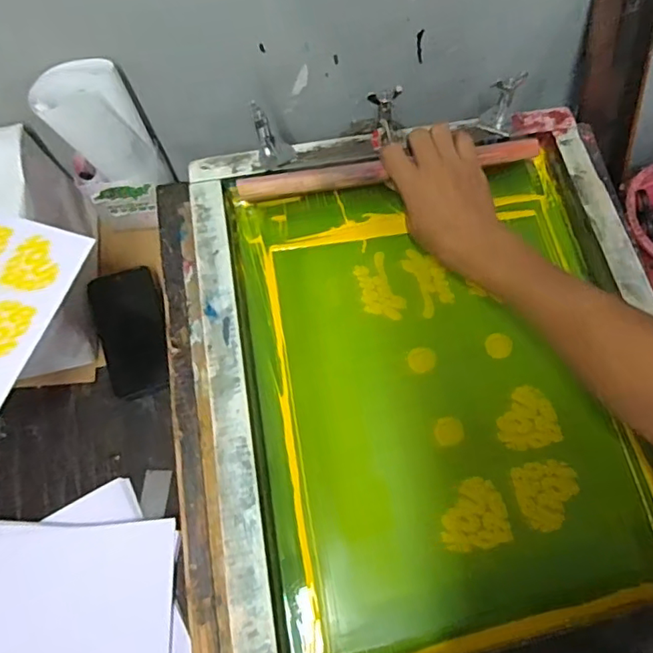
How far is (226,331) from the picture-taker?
1.564 feet

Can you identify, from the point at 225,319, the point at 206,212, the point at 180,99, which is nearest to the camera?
the point at 225,319

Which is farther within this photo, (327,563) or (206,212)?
(206,212)

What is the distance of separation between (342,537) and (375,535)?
0.090 ft

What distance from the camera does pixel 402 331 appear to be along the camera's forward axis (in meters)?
0.506

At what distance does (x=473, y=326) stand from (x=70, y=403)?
497 millimetres

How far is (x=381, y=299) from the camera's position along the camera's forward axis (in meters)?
0.523

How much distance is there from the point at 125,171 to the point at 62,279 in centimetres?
17.5

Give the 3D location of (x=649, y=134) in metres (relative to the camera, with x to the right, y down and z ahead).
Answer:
(0.563, -0.334, 0.854)

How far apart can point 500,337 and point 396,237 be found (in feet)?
0.500

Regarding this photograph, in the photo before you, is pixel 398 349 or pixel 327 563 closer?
pixel 327 563

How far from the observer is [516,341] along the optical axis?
0.487 m

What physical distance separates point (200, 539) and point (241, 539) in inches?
3.61

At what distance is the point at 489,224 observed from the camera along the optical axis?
0.441 metres

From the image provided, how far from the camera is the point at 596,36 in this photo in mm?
579

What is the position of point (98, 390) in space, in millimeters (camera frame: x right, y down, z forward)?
(-273, 79, 700)

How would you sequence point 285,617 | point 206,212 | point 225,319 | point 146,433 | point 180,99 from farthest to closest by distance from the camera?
point 180,99 → point 146,433 → point 206,212 → point 225,319 → point 285,617

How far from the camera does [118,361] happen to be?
0.820m

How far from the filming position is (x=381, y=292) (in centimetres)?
52.6

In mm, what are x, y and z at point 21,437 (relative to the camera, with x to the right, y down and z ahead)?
(-353, 131, 686)

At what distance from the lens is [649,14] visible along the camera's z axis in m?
0.569

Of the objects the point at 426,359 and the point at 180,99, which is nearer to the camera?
the point at 426,359

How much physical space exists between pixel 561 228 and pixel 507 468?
26.6 centimetres
